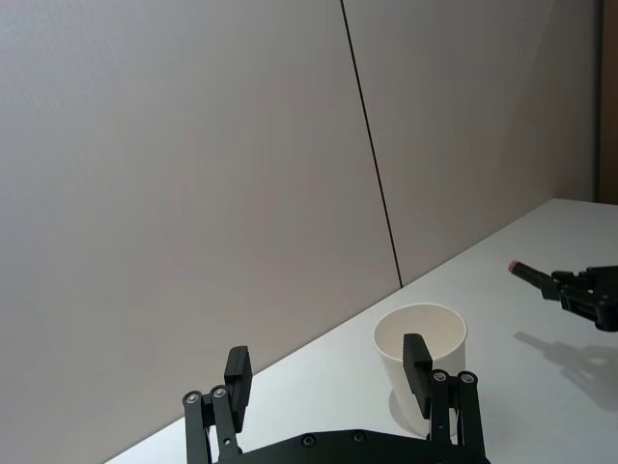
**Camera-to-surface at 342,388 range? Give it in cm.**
47.1 cm.

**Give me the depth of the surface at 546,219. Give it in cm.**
73.0 cm.

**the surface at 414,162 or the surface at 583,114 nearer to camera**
The surface at 414,162.

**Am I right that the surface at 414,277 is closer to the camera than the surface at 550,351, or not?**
No.

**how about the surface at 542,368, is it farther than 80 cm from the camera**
No.

